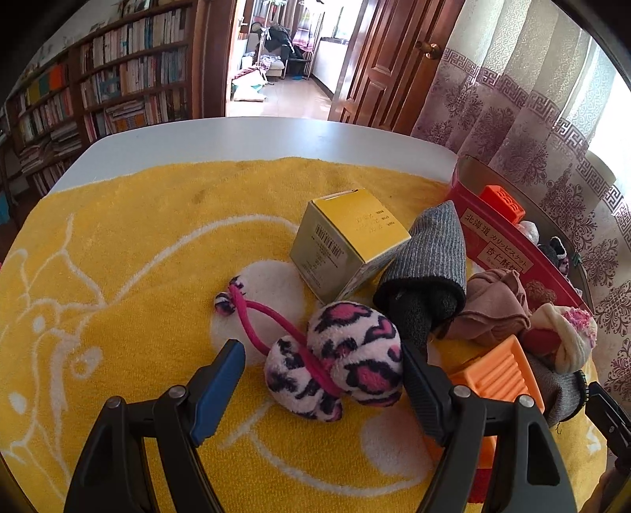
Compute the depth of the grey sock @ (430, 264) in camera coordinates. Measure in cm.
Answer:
12.7 cm.
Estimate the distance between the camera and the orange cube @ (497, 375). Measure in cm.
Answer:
8.7 cm.
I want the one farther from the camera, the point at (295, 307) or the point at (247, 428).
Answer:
The point at (295, 307).
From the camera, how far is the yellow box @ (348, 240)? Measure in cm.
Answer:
11.3 cm.
